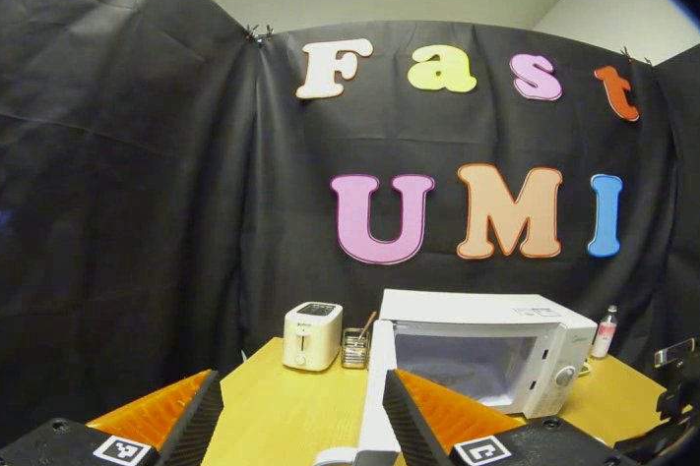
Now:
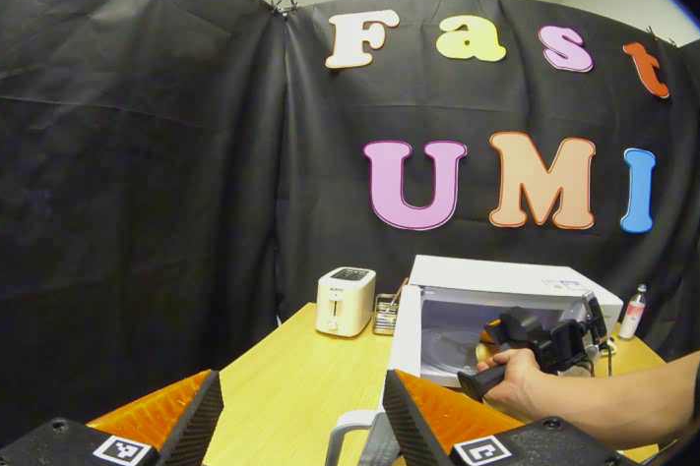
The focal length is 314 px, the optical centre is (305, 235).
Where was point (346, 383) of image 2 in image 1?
[318, 418]
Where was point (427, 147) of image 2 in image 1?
[395, 181]
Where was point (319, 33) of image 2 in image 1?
[292, 62]
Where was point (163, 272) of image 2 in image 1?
[124, 304]
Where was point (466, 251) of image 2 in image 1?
[433, 284]
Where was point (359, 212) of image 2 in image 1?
[326, 247]
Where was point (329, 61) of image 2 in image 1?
[300, 91]
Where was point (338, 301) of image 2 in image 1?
[305, 336]
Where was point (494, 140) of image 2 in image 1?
[462, 172]
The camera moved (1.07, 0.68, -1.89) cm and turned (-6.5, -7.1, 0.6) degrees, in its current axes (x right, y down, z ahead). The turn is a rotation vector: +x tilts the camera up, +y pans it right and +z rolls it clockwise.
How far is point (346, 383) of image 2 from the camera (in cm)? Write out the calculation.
Match in image 1: (318, 418)
Lens distortion: too large to triangulate
Depth by eye ≈ 55.1 cm
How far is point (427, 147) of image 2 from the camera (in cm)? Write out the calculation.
Match in image 1: (395, 181)
Lens distortion: too large to triangulate
Depth by eye ≈ 85.3 cm
